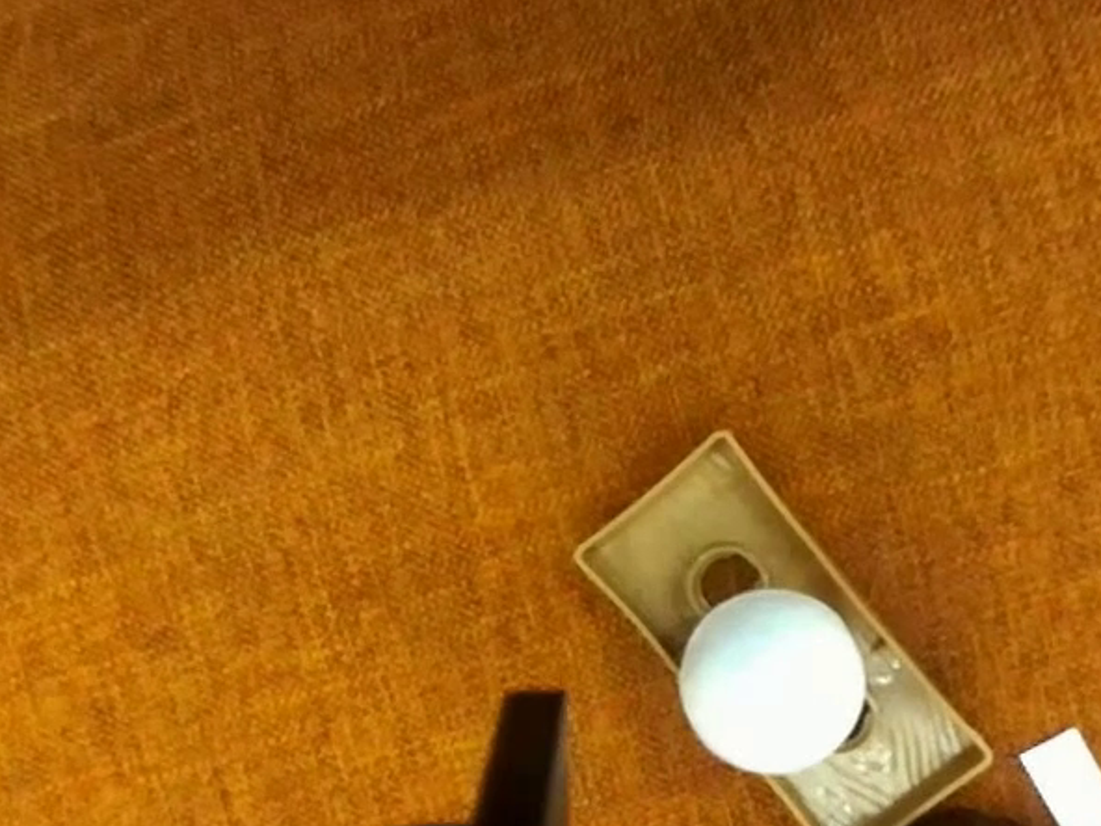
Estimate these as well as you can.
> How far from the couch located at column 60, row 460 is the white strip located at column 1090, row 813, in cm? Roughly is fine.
Just about 24 cm.
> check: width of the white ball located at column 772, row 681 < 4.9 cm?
yes
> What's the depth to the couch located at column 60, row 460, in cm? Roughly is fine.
The depth is 29 cm.
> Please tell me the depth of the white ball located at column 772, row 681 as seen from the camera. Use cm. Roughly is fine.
Close to 26 cm.
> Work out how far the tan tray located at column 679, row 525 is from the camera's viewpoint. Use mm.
About 289 mm from the camera.
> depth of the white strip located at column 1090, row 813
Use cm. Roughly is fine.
Looks like 30 cm.
